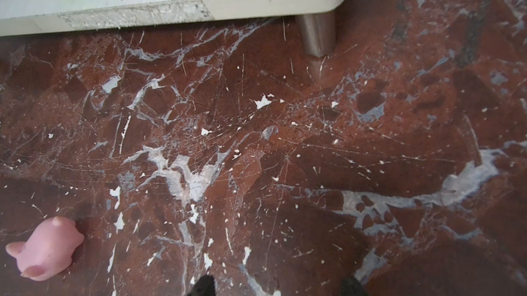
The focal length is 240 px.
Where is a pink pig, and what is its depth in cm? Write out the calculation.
Location: (43, 255)
Opposite edges: (35, 229), (62, 270)
Size in pixels = √((62 - 35)² + (270 - 229)²) = 49 px
True size ≈ 3.5 cm
Depth = focal length · true size / size in pixels = 240 · 3.5 / 49 = 17.1 cm
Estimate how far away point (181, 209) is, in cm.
17.6
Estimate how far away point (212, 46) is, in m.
0.205
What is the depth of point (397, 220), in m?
0.136
